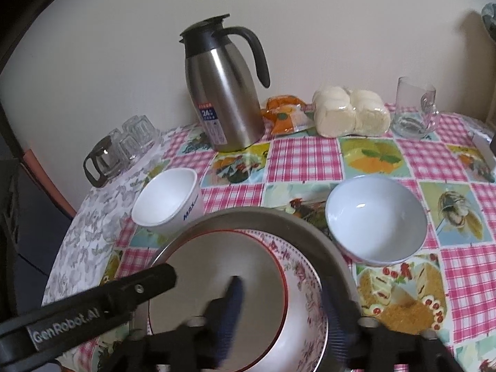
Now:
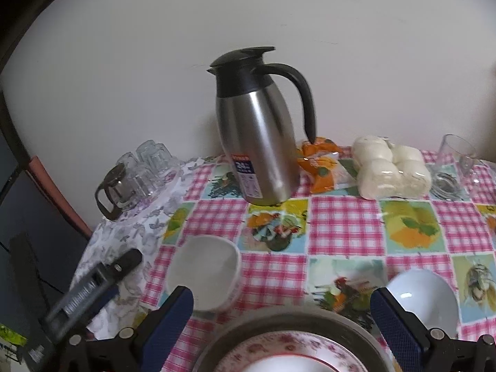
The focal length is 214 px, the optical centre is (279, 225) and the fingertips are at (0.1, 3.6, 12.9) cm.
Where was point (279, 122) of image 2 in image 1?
[238, 75]
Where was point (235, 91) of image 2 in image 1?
[198, 51]
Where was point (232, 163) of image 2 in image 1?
[199, 114]
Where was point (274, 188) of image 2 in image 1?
[237, 132]
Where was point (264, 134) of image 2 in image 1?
[224, 84]
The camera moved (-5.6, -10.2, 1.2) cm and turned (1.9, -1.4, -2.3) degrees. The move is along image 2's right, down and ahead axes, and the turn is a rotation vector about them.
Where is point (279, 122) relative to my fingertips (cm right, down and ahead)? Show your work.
Same point in image 1: (238, 75)
Lens distortion: too large to triangulate
Estimated depth ≈ 29.8 cm
Right of the camera ≈ -0.1 cm
Down from the camera ≈ -15.7 cm
From the fingertips = (right, down, depth) − fingertips = (-0.1, -15.7, 29.8) − (0.1, 3.6, 12.9) = (-0.2, -19.3, 16.9) cm
Between the fingers? no
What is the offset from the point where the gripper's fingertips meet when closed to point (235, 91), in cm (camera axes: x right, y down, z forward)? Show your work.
Same point in image 1: (198, 51)
Lens distortion: too large to triangulate
Estimated depth ≈ 25.2 cm
Right of the camera ≈ -6.2 cm
Down from the camera ≈ -18.8 cm
From the fingertips = (right, down, depth) − fingertips = (-6.2, -18.8, 25.2) − (0.1, 3.6, 12.9) = (-6.3, -22.4, 12.3) cm
Between the fingers? no
